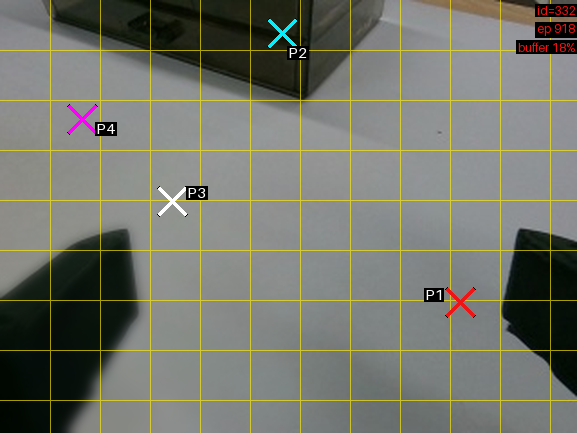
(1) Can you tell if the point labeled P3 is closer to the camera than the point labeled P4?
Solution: Yep
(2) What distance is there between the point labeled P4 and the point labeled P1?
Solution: About 22.3 centimeters.
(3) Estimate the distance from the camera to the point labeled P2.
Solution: It's 21.9 centimeters away.
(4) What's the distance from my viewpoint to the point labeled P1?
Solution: The depth is 15.5 centimeters.
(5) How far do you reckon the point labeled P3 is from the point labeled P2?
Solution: Around 11.3 centimeters, point to point.
